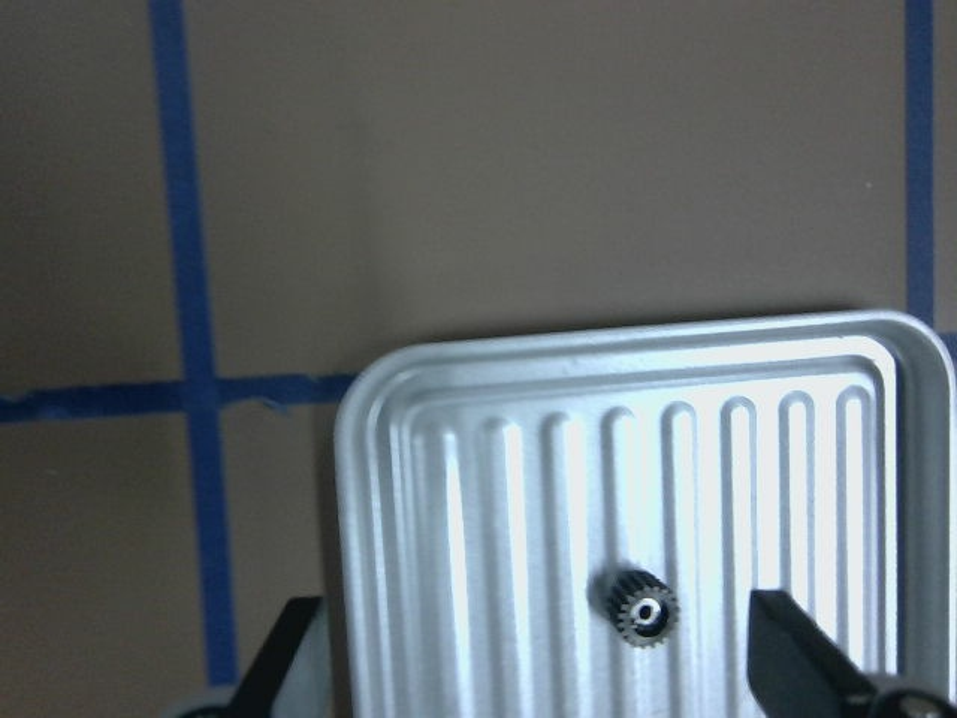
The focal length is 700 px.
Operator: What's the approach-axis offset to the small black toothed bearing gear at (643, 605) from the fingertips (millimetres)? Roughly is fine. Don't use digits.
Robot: sixty-three millimetres
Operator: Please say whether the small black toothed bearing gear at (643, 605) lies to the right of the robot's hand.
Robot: yes
